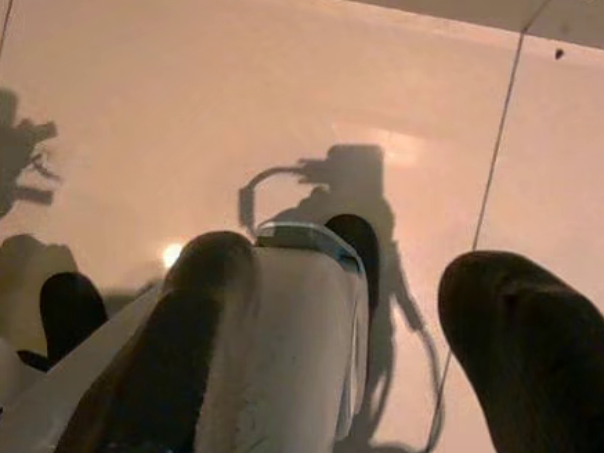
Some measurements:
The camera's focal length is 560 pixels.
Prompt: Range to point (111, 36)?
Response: ~0.639 m

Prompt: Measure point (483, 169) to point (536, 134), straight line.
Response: ~0.068 m

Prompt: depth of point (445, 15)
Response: ~0.593 m

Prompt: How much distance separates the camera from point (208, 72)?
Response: ~0.626 m

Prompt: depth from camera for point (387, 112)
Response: ~0.606 m

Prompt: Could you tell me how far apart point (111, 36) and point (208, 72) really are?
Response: ~0.122 m

